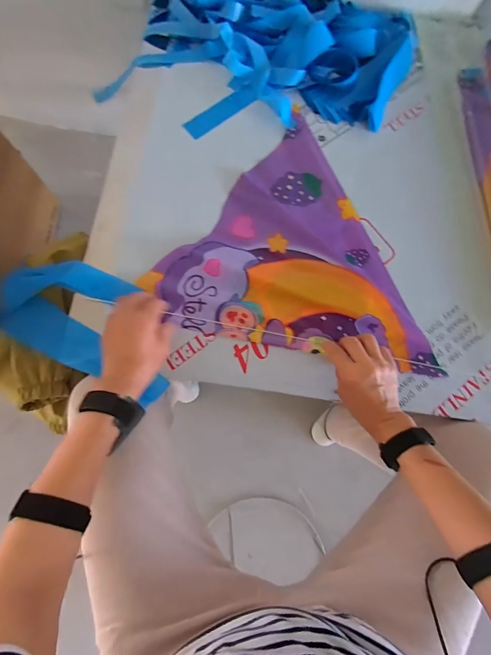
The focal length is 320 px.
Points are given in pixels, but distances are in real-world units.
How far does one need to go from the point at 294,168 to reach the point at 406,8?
1.476 ft

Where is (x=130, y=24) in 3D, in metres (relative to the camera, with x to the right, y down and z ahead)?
(-0.259, -0.681, 0.730)

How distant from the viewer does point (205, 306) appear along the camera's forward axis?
1.692 feet

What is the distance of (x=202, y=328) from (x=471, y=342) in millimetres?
430

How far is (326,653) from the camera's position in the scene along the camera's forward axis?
0.305 meters

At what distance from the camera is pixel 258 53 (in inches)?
23.25

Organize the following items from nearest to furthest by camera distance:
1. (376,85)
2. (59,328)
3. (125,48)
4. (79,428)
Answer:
(79,428) → (59,328) → (376,85) → (125,48)

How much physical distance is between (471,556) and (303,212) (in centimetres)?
50.1

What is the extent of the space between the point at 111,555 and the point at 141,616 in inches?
2.79

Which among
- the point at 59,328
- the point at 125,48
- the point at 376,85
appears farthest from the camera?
the point at 125,48

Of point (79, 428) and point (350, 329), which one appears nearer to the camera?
point (79, 428)

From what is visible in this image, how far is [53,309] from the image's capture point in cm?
51.1

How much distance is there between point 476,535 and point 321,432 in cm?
55.4

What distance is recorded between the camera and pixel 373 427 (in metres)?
0.420

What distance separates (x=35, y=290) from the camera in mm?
517

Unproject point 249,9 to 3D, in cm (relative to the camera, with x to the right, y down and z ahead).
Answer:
(0.7, -58.2, 59.5)

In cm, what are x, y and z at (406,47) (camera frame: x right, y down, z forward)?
(30.2, -52.7, 61.0)

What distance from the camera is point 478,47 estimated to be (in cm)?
65.1

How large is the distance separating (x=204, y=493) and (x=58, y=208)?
3.168 feet

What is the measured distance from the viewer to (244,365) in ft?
1.648

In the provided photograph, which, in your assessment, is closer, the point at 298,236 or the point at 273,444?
the point at 298,236

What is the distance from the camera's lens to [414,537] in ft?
1.326

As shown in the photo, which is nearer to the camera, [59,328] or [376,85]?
[59,328]
